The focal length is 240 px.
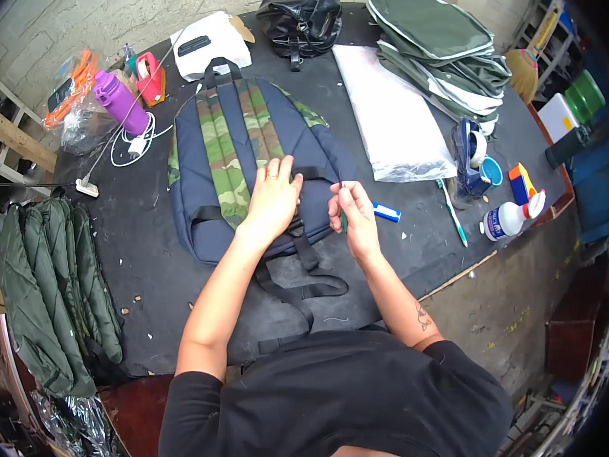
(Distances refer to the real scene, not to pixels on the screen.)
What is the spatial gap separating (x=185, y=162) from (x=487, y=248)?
2.429 feet

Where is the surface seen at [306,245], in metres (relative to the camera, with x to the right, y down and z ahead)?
(0.004, 0.031, 0.422)

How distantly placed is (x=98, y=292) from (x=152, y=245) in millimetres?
193

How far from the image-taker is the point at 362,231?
32.5 cm

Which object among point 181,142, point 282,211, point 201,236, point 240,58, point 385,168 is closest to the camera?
point 282,211

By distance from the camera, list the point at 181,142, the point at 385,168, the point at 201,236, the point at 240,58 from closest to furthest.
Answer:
the point at 201,236
the point at 181,142
the point at 385,168
the point at 240,58

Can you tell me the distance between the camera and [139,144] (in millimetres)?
491

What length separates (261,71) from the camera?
57.4 centimetres

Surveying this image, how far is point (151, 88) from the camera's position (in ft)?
1.634

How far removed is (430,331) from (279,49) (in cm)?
81.3

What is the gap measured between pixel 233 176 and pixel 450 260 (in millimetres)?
493

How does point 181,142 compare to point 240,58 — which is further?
point 240,58

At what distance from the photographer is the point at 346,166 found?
445 mm

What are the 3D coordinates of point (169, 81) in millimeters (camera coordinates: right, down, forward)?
(-439, -498, 573)

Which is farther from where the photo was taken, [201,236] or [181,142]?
[181,142]

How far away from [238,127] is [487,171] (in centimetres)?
62.8

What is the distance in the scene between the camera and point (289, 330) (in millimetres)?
414

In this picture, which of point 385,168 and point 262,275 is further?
point 385,168

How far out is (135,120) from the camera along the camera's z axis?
47.8cm

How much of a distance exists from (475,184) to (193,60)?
811 mm

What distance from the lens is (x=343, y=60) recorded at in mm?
578

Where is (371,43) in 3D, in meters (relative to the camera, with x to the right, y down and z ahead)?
(0.266, -0.678, 0.639)

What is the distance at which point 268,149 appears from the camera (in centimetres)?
42.5
